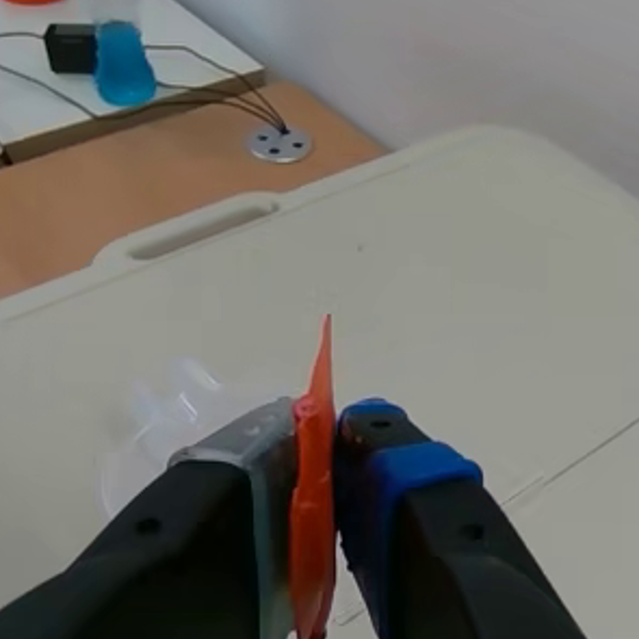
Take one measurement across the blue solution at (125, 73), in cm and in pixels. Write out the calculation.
True span ≈ 9.0 cm
Endpoints: (125, 22), (125, 105)
Span in the image = 105 - 22 = 83 px
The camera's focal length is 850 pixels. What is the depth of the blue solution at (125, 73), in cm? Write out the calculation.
Distance = focal length × true span / span in the image = 850 × 9.0 / 83 = 92.2 cm
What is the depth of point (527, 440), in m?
0.454
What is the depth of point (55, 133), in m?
0.946
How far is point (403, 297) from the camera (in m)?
0.515
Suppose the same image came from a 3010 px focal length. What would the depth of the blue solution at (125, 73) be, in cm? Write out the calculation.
Distance = focal length × true span / span in the image = 3010 × 9.0 / 83 = 326.4 cm
